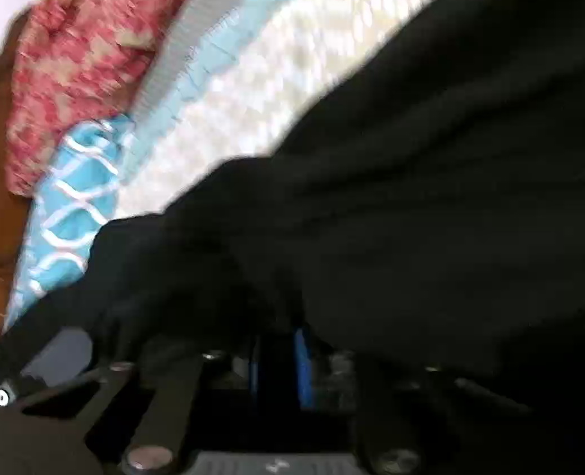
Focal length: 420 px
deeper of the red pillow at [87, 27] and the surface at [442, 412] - the red pillow at [87, 27]
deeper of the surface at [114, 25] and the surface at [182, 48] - the surface at [114, 25]
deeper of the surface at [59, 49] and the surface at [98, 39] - the surface at [59, 49]
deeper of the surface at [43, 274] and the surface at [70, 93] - the surface at [70, 93]
